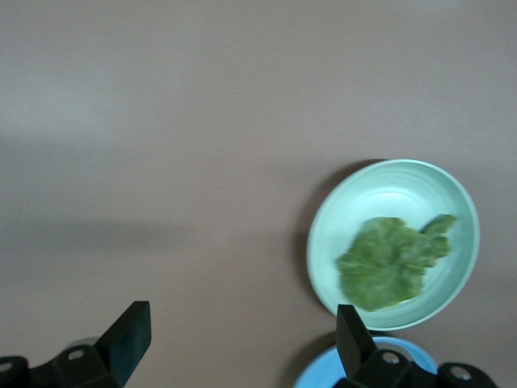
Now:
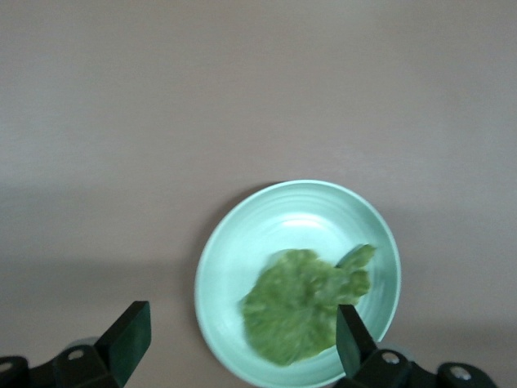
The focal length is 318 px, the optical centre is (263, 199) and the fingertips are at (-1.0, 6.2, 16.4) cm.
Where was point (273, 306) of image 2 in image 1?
[366, 264]
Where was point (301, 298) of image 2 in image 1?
[390, 258]
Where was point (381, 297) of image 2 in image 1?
[458, 259]
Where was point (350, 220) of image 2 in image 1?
[435, 193]
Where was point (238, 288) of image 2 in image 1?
[336, 248]
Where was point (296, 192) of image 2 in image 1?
[390, 169]
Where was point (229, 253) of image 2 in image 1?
[332, 220]
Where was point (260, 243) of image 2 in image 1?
[357, 212]
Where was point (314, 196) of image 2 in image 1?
[405, 172]
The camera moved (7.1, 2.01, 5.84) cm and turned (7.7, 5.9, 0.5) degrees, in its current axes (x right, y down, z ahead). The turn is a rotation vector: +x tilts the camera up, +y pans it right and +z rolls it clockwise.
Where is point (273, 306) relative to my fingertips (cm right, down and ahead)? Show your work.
In image 1: (366, 264)
Lens distortion: small
Without the rotation = (366, 264) rotated by (-7.7, -5.9, -0.5) degrees = (335, 307)
Disparity in x = 335 − 273 = 62 px
Pixels from centre = 335 − 263 = 72 px
Depth = (focal length × move right − pixels from centre × move ahead) / disparity = (318 × 7.1 − 72 × 5.84) / 62 = (2257.8 − 420.48) / 62 = 1837.32 / 62 = 29.6 cm
Right of the camera = (x − centre x) × depth / focal length = (273 − 263) × 29.6 / 318 = 0.9 cm
Down from the camera = (y − centre y) × depth / focal length = (306 − 199) × 29.6 / 318 = 10.0 cm
From the fingertips = (right, down, depth) − fingertips = (0.9, 10.0, 29.6) − (-1.0, 6.2, 16.4) = (1.9, 3.8, 13.2) cm
Would closing now pinch that exact spot? no
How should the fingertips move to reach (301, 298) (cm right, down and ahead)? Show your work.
In image 1: (390, 258)
Lens distortion: small
Without the rotation = (390, 258) rotated by (-7.7, -5.9, -0.5) degrees = (358, 300)
Disparity in x = 358 − 301 = 57 px
Pixels from centre = 358 − 263 = 95 px
Depth = (focal length × move right − pixels from centre × move ahead) / disparity = (318 × 7.1 − 95 × 5.84) / 57 = (2257.8 − 554.8) / 57 = 1703 / 57 = 29.9 cm
Right of the camera = (x − centre x) × depth / focal length = (301 − 263) × 29.9 / 318 = 3.6 cm
Down from the camera = (y − centre y) × depth / focal length = (298 − 199) × 29.9 / 318 = 9.3 cm
From the fingertips = (right, down, depth) − fingertips = (3.6, 9.3, 29.9) − (-1.0, 6.2, 16.4) = (4.6, 3.1, 13.5) cm
Would closing now pinch that exact spot? no
